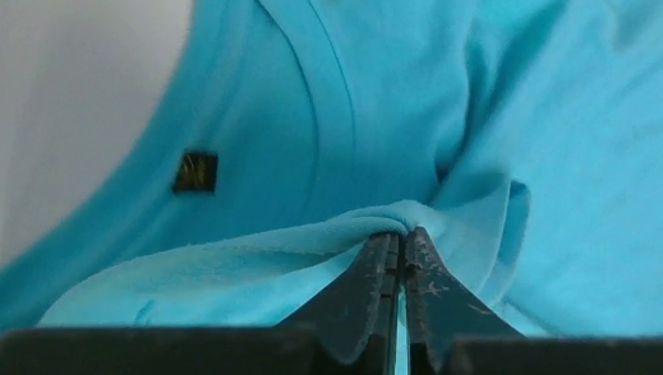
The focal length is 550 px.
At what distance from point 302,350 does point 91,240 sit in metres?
0.20

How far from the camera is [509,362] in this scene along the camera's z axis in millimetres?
32

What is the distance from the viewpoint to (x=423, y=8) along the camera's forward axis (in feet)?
0.75

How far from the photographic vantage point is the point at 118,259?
221mm

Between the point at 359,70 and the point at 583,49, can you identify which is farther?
the point at 583,49

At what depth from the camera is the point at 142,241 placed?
0.22m

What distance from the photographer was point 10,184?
0.21 metres

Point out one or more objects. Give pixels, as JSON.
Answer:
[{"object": "pinched cloth", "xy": [429, 221]}]

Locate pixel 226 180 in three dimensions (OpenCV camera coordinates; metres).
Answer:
(-0.041, -0.003, 0.229)

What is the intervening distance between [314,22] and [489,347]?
206mm

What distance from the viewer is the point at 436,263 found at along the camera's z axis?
0.365 ft

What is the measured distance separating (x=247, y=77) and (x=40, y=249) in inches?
3.81

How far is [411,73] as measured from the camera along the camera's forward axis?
0.778ft

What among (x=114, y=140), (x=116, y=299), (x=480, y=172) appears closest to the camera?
(x=116, y=299)

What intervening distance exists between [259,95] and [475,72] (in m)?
0.10

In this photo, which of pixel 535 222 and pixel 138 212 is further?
pixel 535 222

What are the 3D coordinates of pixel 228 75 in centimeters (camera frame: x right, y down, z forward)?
(-3.9, -4.4, 22.0)

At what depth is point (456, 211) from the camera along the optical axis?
231 millimetres
